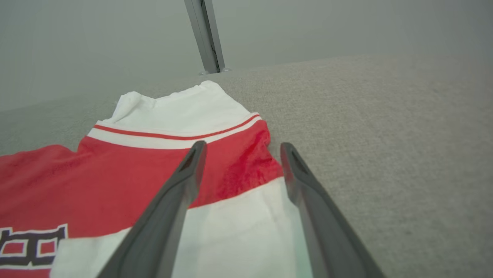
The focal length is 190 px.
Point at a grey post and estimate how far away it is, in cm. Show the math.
Pixel: (203, 35)
Edges: (195, 38), (218, 32)
Apparent span = sqrt((218 - 195)^2 + (38 - 32)^2) = 24 px
Real span ≈ 6.5 cm
Distance from the camera = focal length * real span / apparent span = 190 * 6.5 / 24 = 51.5 cm
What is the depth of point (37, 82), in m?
0.581
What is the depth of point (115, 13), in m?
0.462
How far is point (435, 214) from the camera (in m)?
0.100
